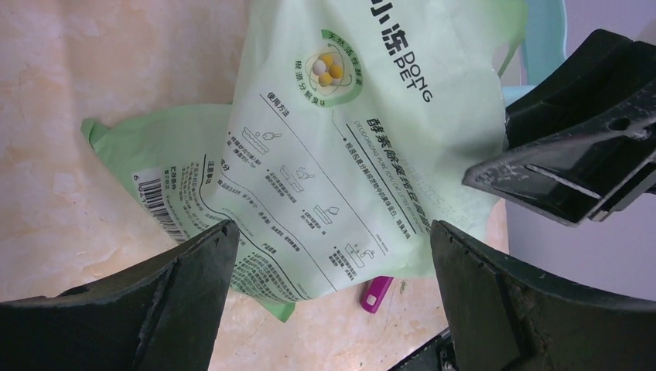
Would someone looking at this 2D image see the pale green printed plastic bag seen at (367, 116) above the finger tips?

yes

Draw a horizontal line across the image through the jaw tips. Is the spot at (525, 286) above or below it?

below

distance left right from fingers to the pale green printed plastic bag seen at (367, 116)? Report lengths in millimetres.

22 millimetres right

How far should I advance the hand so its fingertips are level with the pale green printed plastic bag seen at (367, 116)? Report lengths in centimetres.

9.5 centimetres

